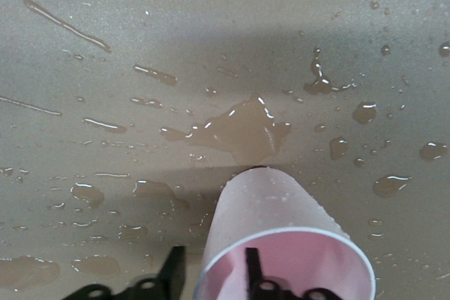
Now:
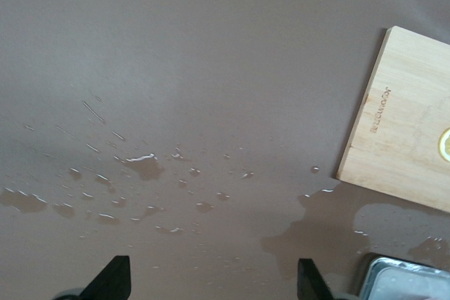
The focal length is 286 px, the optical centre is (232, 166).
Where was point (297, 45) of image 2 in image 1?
out of view
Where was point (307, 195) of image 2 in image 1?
out of view
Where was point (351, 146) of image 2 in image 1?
out of view
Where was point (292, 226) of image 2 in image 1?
out of view
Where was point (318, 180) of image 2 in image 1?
out of view
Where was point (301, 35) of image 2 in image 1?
out of view
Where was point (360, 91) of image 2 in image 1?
out of view
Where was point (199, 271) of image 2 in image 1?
[385, 297]
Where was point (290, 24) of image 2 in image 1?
out of view
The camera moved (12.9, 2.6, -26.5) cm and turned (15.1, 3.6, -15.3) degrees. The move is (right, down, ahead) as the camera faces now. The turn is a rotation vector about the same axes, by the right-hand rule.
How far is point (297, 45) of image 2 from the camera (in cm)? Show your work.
Match in image 1: out of view, so can't triangulate
Depth by eye: about 42.5 cm
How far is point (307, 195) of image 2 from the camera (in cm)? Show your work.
Match in image 1: out of view, so can't triangulate
Depth by eye: about 46.2 cm
